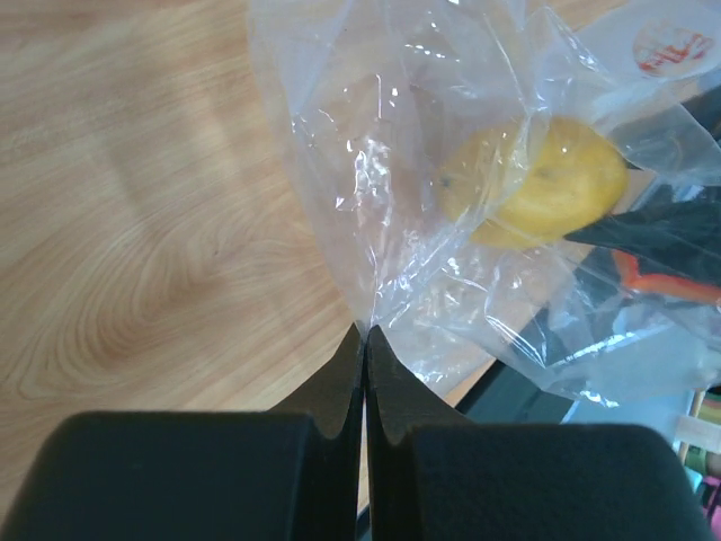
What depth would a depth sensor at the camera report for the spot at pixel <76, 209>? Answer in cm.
13.8 centimetres
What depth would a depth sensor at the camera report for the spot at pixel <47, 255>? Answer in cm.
13.5 centimetres
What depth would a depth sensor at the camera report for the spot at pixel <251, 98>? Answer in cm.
17.1 centimetres
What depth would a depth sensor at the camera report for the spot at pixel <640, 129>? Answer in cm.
20.4 centimetres
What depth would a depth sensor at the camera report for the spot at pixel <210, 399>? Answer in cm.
17.8 centimetres
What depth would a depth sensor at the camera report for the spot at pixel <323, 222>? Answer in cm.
19.8 centimetres
